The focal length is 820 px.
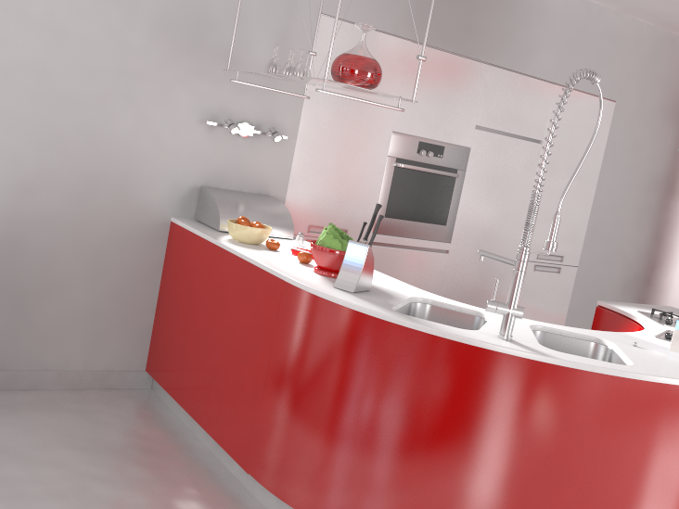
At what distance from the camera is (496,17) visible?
4.86 m

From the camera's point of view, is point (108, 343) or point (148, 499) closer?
point (148, 499)

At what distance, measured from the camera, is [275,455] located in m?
3.06

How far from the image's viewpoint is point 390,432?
8.98 ft

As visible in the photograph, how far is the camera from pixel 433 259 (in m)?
5.02

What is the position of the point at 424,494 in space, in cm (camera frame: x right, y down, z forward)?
(28, 79, 270)

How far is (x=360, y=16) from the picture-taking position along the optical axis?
4379 millimetres

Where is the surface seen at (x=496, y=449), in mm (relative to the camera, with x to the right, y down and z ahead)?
(503, 622, 2621)

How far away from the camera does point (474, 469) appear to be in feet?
8.67

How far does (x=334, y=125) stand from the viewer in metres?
4.45

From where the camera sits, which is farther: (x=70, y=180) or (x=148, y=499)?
(x=70, y=180)

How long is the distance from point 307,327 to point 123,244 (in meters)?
1.41

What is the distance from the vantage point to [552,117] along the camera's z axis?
5281 mm

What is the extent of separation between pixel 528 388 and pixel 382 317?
52cm

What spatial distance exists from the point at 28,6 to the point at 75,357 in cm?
161

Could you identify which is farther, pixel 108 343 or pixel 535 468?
pixel 108 343

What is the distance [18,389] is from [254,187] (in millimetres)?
1483

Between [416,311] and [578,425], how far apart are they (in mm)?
815

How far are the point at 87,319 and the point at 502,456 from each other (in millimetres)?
2215

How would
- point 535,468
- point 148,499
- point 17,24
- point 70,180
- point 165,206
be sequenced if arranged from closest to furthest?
point 535,468
point 148,499
point 17,24
point 70,180
point 165,206

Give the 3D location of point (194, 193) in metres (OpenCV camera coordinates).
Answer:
(-0.72, -0.30, 4.11)

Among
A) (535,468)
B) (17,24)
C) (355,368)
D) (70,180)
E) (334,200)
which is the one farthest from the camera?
(334,200)

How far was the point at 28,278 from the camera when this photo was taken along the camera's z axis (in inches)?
149
